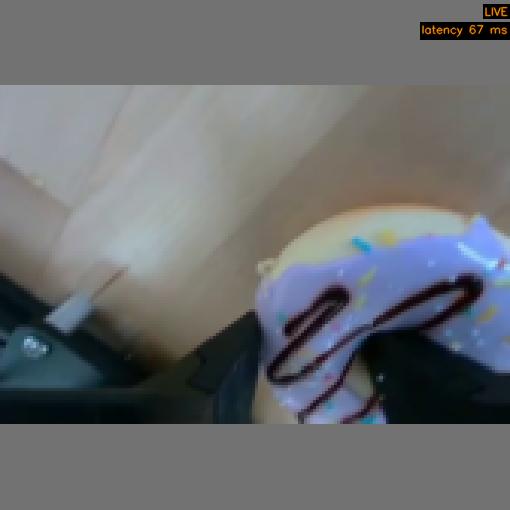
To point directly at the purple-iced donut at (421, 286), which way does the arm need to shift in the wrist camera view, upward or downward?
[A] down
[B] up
B
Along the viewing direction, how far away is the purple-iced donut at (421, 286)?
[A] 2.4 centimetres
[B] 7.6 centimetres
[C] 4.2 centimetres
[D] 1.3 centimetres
B
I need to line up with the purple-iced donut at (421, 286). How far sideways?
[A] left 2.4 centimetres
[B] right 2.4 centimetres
B
